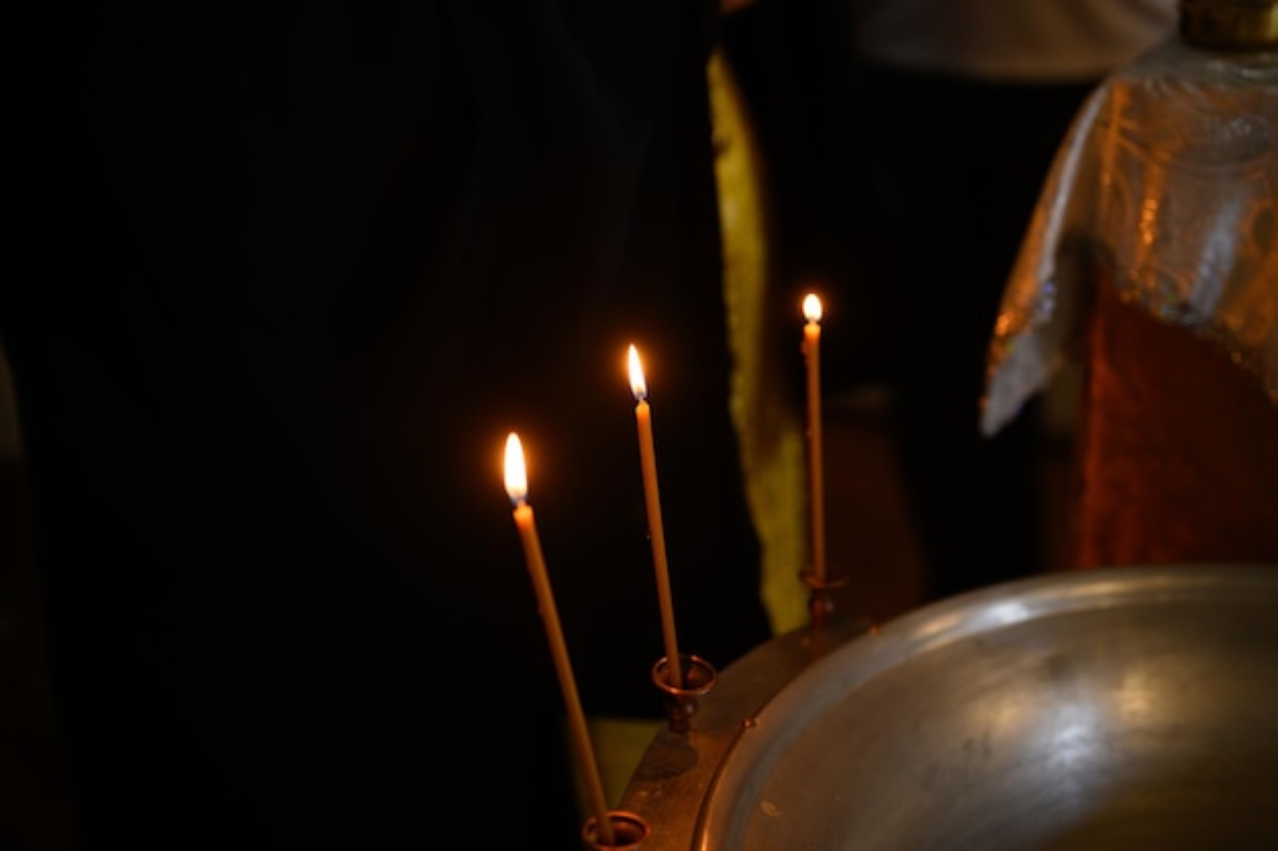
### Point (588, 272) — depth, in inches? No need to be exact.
Around 62 inches

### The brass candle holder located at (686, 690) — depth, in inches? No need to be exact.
Around 42 inches

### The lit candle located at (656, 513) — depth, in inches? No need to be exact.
Around 40 inches

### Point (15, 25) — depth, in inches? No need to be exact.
Around 55 inches

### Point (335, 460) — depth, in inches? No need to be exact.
Around 60 inches

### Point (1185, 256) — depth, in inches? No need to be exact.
Around 55 inches

